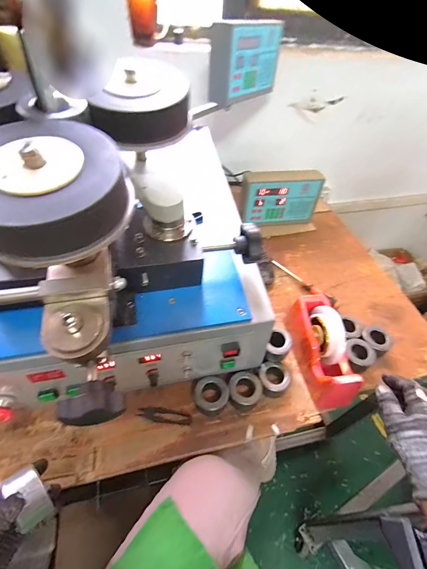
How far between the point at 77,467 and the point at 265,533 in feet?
2.51

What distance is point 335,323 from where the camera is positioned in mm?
519

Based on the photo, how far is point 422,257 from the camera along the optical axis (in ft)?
4.84

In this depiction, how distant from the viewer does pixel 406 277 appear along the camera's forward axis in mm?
1368

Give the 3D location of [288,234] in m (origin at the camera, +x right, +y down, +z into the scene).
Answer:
(0.226, -0.149, 0.836)

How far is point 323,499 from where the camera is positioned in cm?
90.9

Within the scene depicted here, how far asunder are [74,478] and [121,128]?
0.51 meters

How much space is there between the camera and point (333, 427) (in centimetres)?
95.2

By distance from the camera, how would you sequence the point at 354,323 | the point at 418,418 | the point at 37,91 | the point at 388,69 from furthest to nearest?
the point at 388,69 → the point at 354,323 → the point at 418,418 → the point at 37,91

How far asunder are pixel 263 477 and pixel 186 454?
389 millimetres

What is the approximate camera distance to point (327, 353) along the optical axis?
0.52 metres

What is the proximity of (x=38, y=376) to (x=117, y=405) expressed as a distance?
19.3 centimetres

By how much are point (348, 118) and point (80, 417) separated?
1.20 metres

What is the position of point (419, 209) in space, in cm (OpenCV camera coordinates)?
(104.7, -38.3, 141.7)

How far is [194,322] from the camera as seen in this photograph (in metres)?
0.41

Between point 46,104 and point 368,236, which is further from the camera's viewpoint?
point 368,236

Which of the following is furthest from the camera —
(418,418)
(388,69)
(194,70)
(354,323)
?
(388,69)

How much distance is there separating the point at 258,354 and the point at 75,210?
390 millimetres

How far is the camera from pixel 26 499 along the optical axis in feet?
1.04

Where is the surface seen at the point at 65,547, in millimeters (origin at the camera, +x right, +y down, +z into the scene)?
(-432, 764, 809)

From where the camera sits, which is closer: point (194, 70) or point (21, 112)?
point (21, 112)

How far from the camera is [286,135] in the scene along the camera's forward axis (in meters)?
0.96
